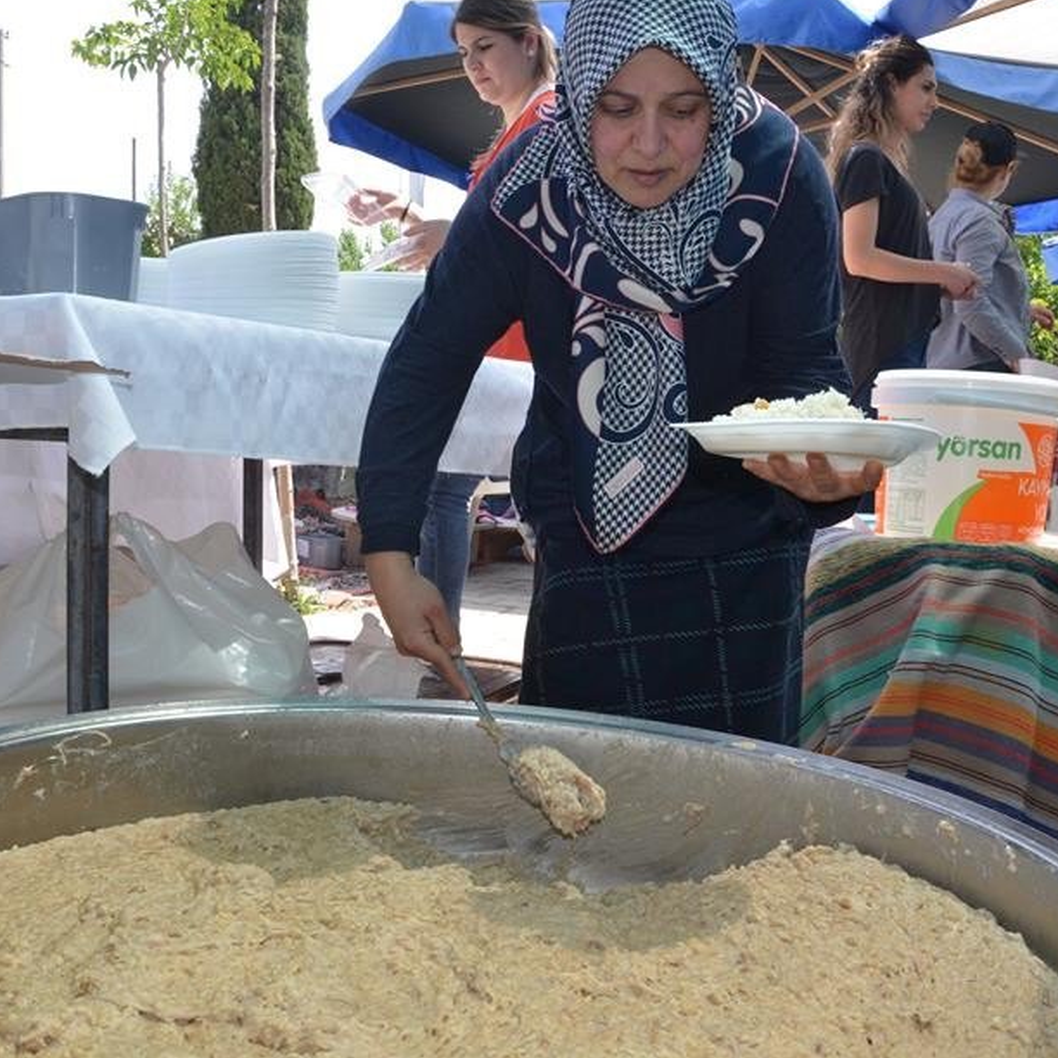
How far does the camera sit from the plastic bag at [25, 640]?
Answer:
219 centimetres.
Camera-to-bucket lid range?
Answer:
247 centimetres.
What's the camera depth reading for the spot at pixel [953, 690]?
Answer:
274 centimetres.
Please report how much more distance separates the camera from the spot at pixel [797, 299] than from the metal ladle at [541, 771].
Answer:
41 centimetres.
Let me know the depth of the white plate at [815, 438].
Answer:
172 centimetres.
